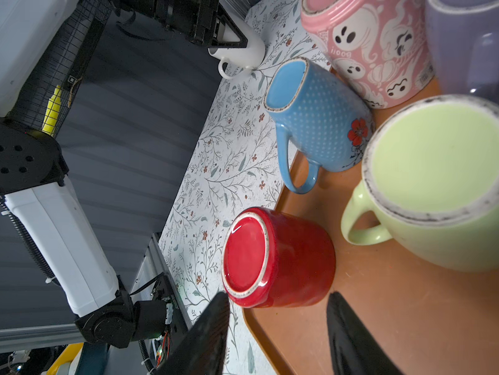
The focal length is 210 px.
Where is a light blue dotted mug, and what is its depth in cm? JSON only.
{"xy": [319, 112], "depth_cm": 18.2}
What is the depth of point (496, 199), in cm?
7.4
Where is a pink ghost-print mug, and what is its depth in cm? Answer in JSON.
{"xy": [369, 35], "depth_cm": 15.7}
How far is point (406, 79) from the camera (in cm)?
19.1
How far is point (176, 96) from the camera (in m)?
0.63
